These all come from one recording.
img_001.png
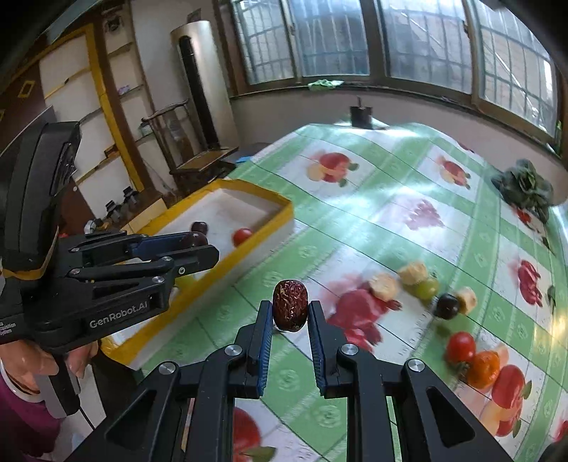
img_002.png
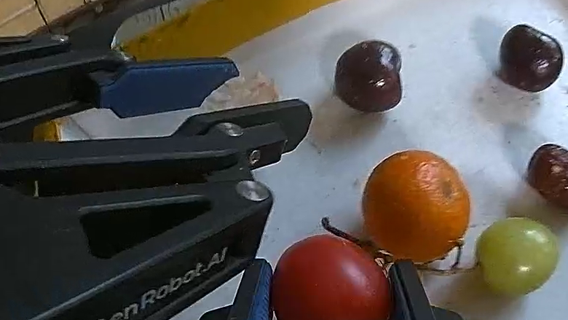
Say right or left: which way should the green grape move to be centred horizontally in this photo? left
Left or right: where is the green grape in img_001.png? right
